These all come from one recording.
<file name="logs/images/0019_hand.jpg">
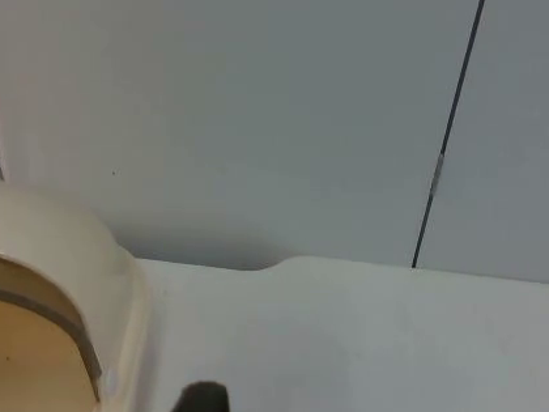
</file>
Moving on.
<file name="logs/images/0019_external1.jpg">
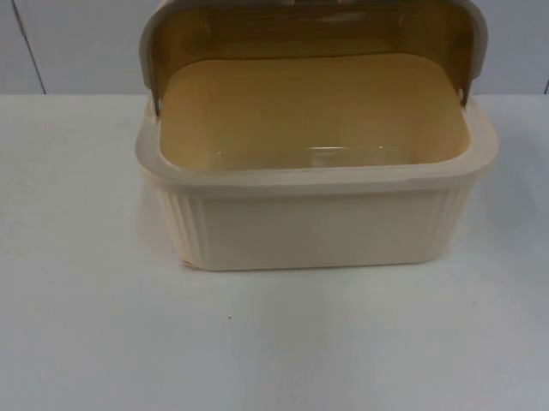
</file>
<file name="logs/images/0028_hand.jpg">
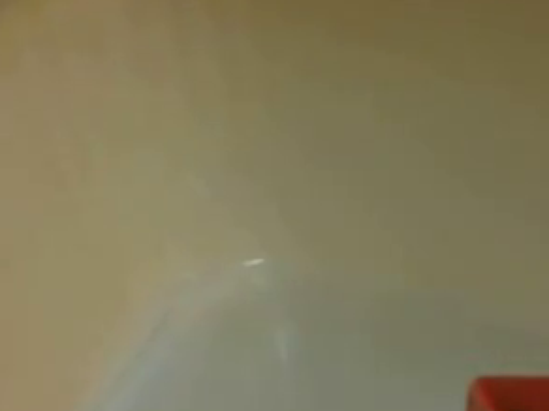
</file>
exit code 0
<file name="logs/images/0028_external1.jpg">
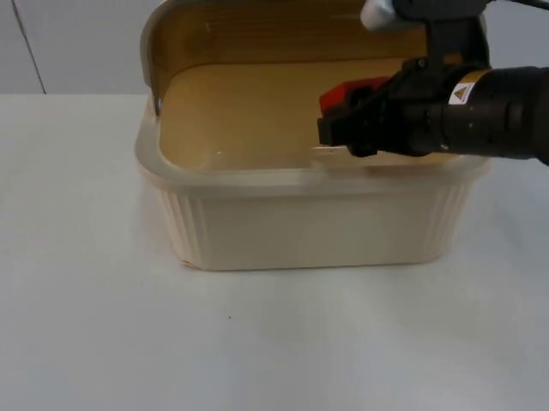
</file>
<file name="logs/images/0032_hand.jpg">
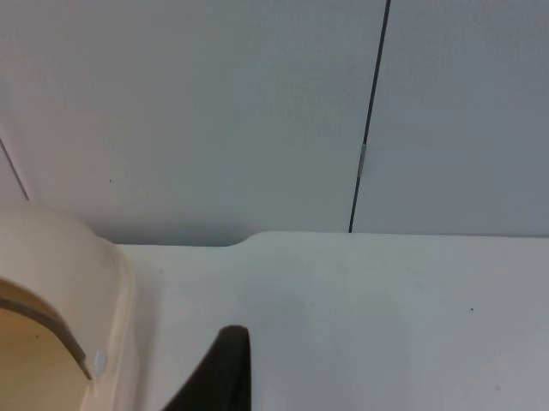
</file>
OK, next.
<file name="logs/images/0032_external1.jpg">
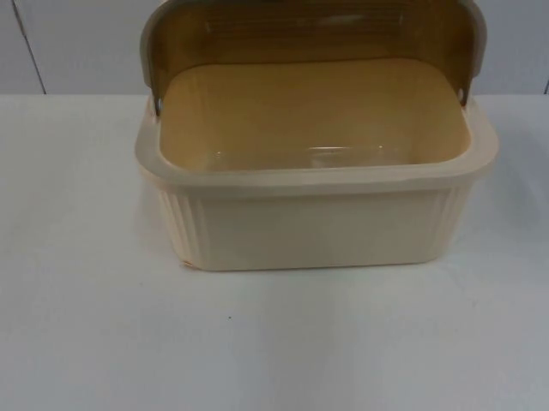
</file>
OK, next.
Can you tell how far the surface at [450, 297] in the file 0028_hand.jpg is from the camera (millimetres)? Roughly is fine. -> It's about 362 mm away.
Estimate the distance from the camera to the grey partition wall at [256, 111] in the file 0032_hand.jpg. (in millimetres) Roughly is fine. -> About 528 mm.
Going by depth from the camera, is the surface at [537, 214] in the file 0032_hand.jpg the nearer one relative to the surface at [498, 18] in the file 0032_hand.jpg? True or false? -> false
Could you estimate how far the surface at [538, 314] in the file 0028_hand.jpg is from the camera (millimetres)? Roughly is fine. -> Roughly 352 mm.
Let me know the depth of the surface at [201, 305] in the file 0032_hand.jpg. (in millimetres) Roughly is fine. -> 586 mm from the camera.
